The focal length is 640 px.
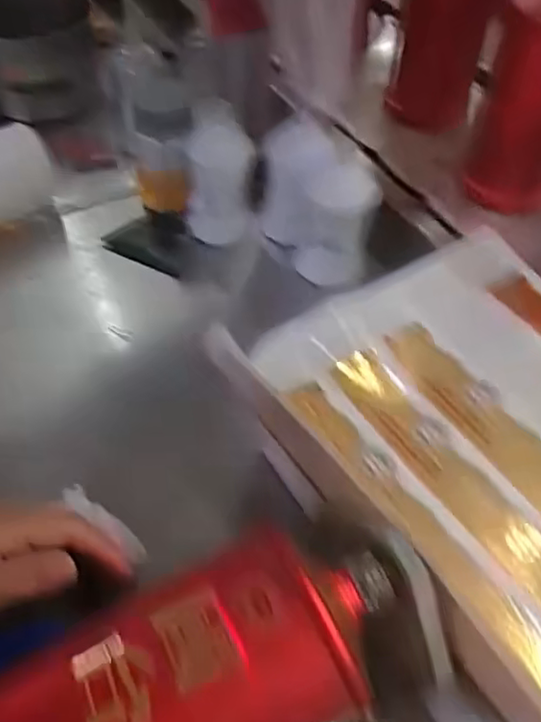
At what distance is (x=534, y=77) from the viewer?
0.54 meters

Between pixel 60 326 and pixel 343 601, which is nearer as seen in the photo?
pixel 343 601

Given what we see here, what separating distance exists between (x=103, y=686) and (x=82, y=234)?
445mm

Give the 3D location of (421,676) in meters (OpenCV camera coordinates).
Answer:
(0.069, 0.144, 0.289)

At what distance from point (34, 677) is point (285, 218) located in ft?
1.38

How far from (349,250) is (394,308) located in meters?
0.10

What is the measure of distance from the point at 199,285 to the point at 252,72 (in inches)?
18.37

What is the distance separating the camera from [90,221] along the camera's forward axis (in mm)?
601

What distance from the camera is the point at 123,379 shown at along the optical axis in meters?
0.58

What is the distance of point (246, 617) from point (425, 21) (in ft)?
2.41

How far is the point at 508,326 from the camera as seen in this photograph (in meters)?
0.45

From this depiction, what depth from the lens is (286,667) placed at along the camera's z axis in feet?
0.78

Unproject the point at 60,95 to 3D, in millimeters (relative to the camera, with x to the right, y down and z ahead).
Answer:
(-219, -276, 674)

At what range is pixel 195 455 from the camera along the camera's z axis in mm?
599

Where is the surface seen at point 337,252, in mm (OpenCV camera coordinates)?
(56, -91, 551)

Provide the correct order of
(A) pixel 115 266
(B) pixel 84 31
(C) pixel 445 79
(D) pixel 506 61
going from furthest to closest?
(C) pixel 445 79 → (B) pixel 84 31 → (A) pixel 115 266 → (D) pixel 506 61

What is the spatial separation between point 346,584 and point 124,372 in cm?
35.4

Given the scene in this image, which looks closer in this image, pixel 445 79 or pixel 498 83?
pixel 498 83

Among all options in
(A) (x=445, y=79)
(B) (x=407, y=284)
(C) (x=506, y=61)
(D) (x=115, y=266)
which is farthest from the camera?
(A) (x=445, y=79)

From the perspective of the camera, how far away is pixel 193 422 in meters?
0.59

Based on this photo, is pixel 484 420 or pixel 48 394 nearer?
pixel 484 420

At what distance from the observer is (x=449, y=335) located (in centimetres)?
45.7

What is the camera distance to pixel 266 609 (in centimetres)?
24.0
